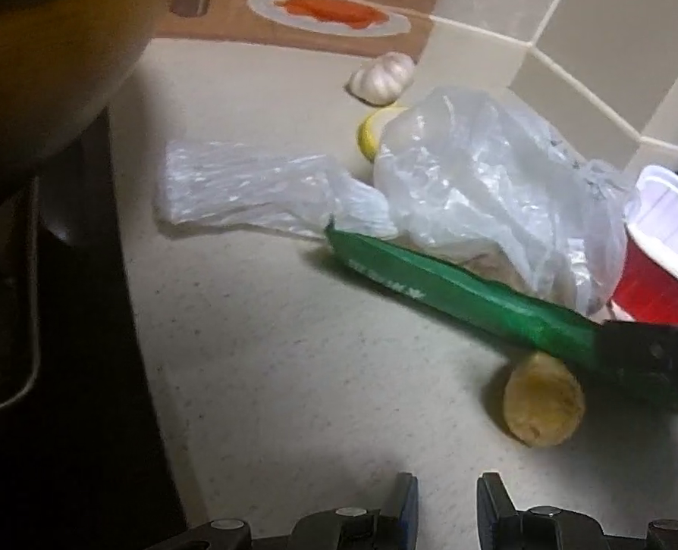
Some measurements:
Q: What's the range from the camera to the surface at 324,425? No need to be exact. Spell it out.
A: Twenty-three centimetres
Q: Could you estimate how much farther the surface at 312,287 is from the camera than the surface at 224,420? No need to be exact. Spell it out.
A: Seven centimetres
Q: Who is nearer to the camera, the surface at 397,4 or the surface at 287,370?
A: The surface at 287,370
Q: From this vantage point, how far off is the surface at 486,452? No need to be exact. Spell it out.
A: Twenty-four centimetres
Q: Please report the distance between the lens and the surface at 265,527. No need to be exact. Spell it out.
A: Nineteen centimetres
